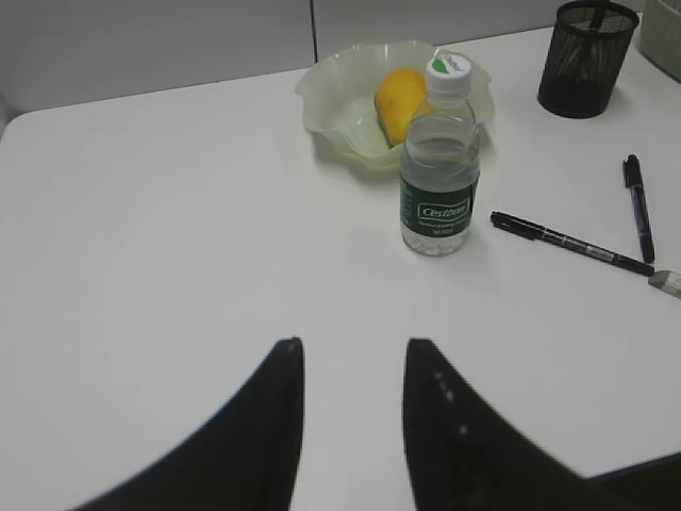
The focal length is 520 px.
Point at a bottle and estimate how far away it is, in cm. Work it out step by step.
Pixel: (441, 162)
Edge pixels: (404, 153), (478, 155)
Apparent span = sqrt((478 - 404)**2 + (155 - 153)**2) = 74 px
Actual span ~ 5.6 cm
Distance from the camera = focal length * actual span / apparent span = 520 * 5.6 / 74 = 39.4 cm
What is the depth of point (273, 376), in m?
0.097
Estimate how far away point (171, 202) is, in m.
0.531
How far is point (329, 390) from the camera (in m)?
0.380
